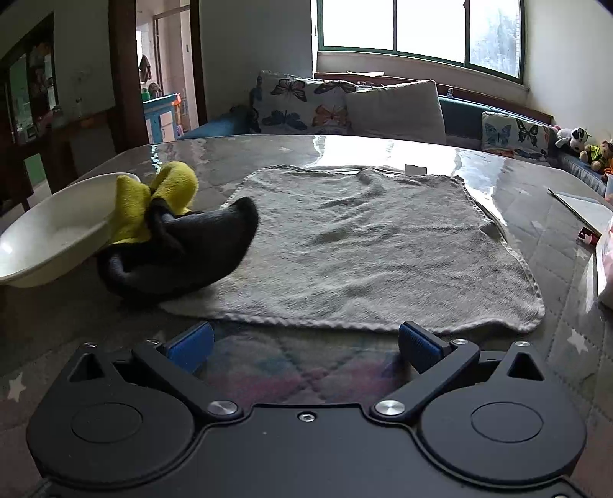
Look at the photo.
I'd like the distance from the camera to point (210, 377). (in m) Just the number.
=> 0.135
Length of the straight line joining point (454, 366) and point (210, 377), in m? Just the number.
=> 0.119
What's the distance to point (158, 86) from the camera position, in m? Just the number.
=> 3.009
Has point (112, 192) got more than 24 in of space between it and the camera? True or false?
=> false
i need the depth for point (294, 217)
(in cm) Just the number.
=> 27.4
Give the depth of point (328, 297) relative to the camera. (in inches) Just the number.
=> 7.1
